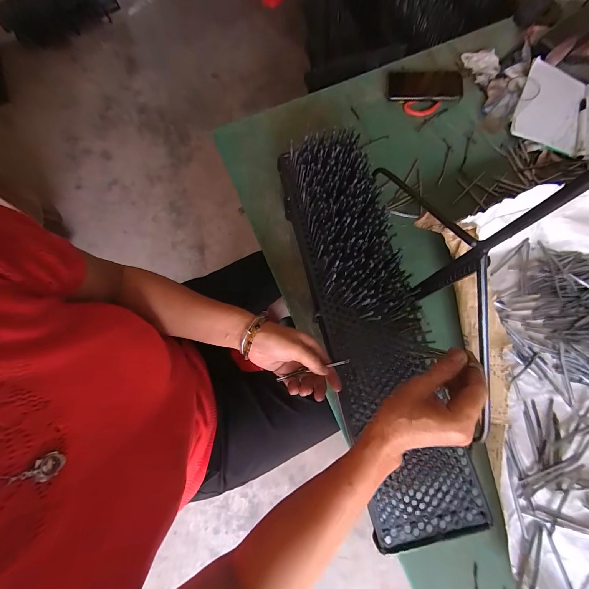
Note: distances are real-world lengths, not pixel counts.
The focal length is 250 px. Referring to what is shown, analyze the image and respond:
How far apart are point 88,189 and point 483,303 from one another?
1.671 m

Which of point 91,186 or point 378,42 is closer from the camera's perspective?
point 378,42

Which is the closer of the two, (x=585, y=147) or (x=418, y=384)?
(x=418, y=384)

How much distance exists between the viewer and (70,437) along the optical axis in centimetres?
19.2

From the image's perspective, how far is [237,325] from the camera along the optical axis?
1.061ft

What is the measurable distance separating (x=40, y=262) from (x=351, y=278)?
1.073 ft

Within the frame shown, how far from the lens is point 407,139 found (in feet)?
1.812

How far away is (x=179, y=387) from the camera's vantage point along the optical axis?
32.8cm

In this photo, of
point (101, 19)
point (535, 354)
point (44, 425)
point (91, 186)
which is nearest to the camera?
point (44, 425)

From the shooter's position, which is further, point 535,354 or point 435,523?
point 535,354

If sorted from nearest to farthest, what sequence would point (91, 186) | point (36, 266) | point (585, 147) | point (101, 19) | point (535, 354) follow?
point (36, 266) < point (535, 354) < point (585, 147) < point (91, 186) < point (101, 19)

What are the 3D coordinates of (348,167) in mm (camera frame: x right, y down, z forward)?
(84, -199, 392)

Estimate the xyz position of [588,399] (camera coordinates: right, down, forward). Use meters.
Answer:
(0.483, 0.173, 0.410)

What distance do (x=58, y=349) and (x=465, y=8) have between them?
4.905 feet

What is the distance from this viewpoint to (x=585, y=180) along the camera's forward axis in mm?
149

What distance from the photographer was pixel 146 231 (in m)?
1.335

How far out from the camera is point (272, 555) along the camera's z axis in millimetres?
248

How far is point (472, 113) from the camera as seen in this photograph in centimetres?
56.1

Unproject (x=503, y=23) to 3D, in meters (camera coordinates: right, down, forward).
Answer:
(0.516, -0.667, 0.615)

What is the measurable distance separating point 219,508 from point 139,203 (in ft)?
4.678

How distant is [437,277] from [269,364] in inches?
9.64

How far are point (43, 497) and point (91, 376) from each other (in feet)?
0.272

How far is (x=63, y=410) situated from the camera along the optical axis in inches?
7.59
